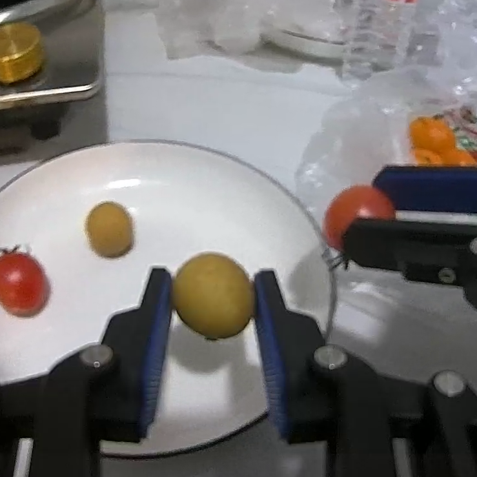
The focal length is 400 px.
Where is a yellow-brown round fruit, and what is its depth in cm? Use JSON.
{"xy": [213, 295], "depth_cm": 10.6}
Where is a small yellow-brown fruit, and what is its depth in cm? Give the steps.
Pixel: (108, 229)
Endpoints: (109, 201), (109, 259)
Span in the image = 259 − 201 = 58 px
True span ≈ 2.9 cm
Distance from the camera = focal length × true span / span in the image = 400 × 2.9 / 58 = 20.0 cm
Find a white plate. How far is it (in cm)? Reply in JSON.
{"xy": [281, 197], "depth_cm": 20.8}
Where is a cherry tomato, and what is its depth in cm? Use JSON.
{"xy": [18, 282], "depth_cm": 15.5}
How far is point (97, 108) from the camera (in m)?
0.331
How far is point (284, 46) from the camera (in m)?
0.448
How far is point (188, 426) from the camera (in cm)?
12.4
